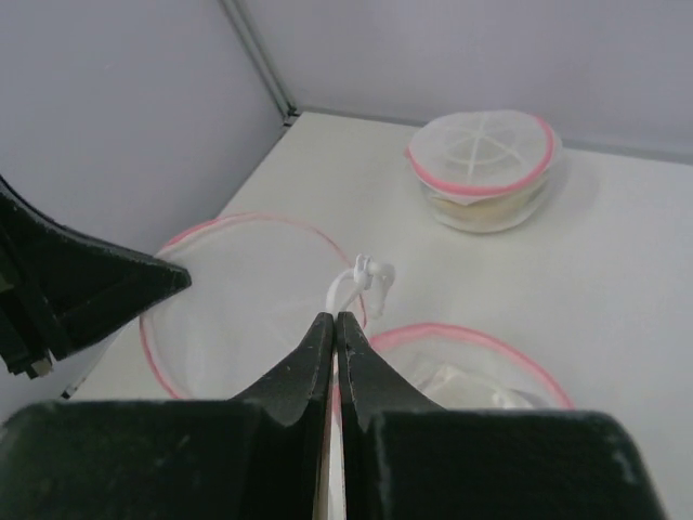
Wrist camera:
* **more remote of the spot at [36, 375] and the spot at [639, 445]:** The spot at [639, 445].
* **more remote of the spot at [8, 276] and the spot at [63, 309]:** The spot at [63, 309].
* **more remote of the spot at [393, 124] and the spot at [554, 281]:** The spot at [393, 124].
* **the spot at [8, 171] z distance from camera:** 0.54 meters.
